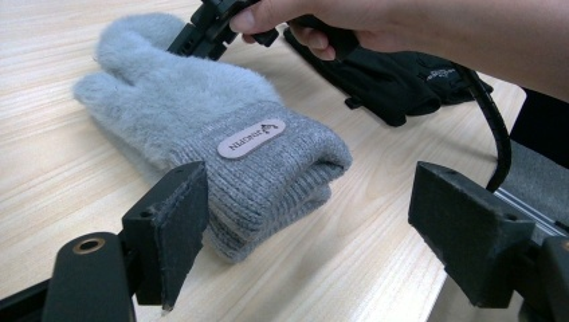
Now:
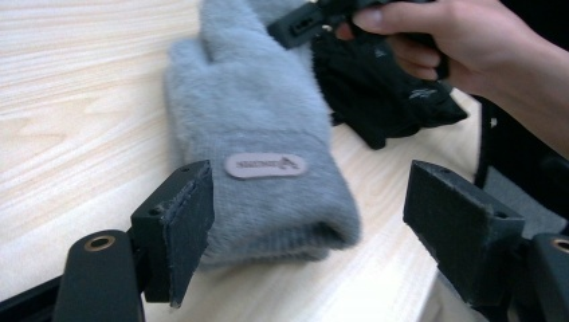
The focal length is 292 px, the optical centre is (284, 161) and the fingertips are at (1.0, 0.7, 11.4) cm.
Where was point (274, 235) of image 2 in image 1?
[292, 188]
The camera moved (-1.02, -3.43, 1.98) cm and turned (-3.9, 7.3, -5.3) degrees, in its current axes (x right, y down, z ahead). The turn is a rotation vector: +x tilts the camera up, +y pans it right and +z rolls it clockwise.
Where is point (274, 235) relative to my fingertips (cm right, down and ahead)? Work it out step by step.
Match in image 1: (292, 188)
Lens distortion: small
Without the rotation = (292, 188) rotated by (3.9, -7.3, 5.3) degrees = (253, 167)
Parallax in y = 167 - 235 = -68 px
Pixels from centre = 167 - 161 = 6 px
Depth = (focal length · move down - pixels from centre · move ahead) / parallax = (292 · (-3.43) - 6 · 1.98) / (-68) = (-1001.56 - 11.88) / (-68) = -1013.44 / (-68) = 14.9 cm
Right of the camera = (x - centre x) · depth / focal length = (274 - 284) · 14.9 / 292 = -0.5 cm
Down from the camera = (y - centre y) · depth / focal length = (235 - 161) · 14.9 / 292 = 3.8 cm
Offset = (right, down, depth) - fingertips = (-0.5, 3.8, 14.9) - (1.0, 0.7, 11.4) = (-1.5, 3.1, 3.5) cm
Between the fingers? no
